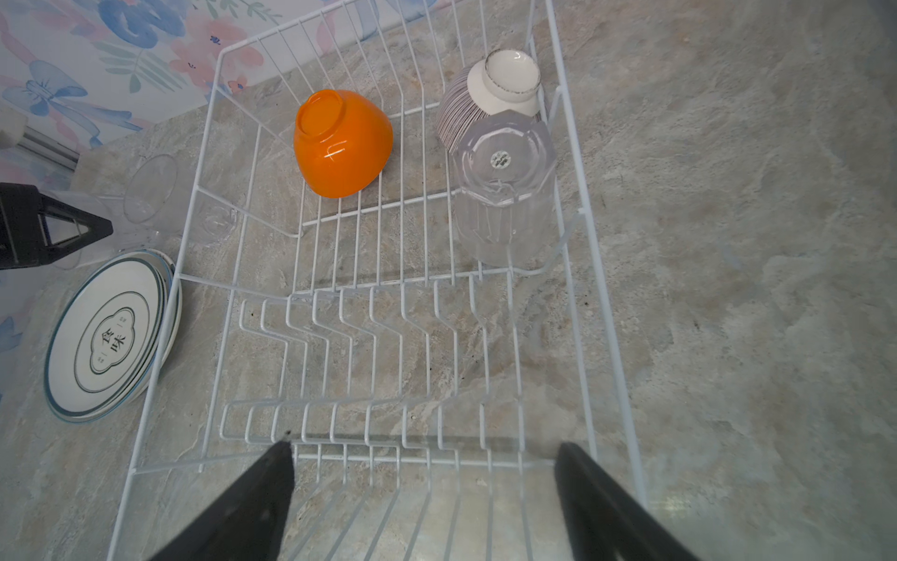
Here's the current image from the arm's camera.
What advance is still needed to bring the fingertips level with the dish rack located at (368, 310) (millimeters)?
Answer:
~224 millimetres
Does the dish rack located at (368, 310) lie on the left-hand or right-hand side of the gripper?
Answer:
left
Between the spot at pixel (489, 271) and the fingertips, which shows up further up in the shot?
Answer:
the spot at pixel (489, 271)
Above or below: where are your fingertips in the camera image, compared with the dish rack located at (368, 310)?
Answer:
below
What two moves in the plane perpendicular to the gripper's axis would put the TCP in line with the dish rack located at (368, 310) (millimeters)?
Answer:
56 millimetres to the left, then 89 millimetres down
